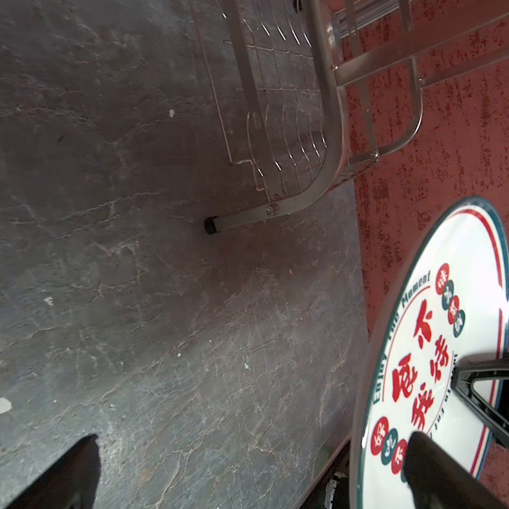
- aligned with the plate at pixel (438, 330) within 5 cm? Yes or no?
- No.
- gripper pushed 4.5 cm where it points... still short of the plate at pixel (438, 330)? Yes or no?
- Yes.
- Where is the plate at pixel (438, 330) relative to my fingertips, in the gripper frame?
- 11.1 cm right, then 3.1 cm down, then 9.4 cm forward.
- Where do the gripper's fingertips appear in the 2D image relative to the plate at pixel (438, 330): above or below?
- Below.
